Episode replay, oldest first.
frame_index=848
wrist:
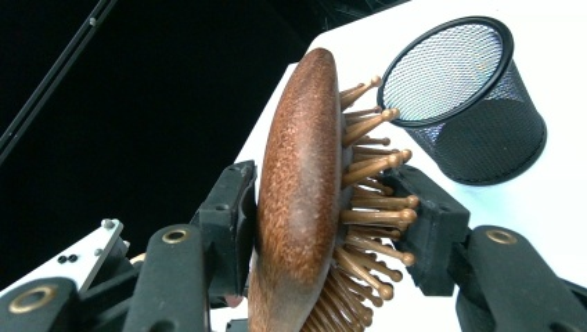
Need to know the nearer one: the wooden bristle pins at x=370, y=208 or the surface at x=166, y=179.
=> the wooden bristle pins at x=370, y=208
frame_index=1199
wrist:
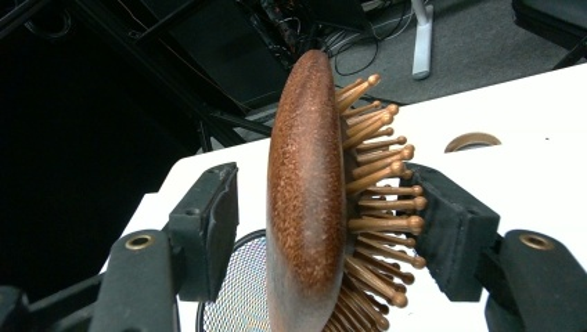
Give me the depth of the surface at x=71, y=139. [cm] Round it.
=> about 114 centimetres
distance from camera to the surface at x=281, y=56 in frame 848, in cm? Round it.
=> about 152 centimetres
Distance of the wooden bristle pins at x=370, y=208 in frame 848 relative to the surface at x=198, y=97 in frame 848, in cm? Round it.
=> about 130 centimetres
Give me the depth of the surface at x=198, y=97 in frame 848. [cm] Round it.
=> about 128 centimetres
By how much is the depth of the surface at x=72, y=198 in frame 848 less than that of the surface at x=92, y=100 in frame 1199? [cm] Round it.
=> 16 centimetres
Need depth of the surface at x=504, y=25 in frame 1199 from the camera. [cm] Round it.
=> about 120 centimetres
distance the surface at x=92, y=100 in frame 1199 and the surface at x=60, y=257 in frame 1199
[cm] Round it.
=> about 61 centimetres
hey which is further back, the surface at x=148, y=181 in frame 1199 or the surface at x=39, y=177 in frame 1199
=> the surface at x=148, y=181 in frame 1199
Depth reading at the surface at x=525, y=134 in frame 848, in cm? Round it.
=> about 21 centimetres
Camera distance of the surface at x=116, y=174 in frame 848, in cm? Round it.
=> about 113 centimetres
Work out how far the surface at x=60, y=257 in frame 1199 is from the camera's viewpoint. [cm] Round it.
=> about 108 centimetres
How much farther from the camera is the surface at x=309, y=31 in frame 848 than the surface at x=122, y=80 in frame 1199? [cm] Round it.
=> 28 centimetres
